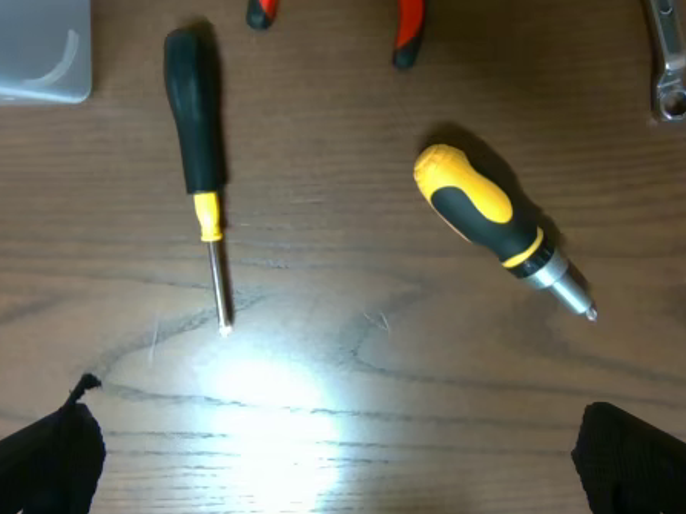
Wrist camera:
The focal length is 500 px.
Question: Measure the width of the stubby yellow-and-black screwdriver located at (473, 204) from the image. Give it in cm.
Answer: 2.5cm.

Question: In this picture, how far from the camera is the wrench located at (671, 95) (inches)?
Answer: 9.1in.

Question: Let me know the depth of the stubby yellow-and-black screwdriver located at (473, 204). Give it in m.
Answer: 0.219m.

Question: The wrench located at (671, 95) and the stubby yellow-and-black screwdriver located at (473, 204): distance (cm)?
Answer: 11.0cm.

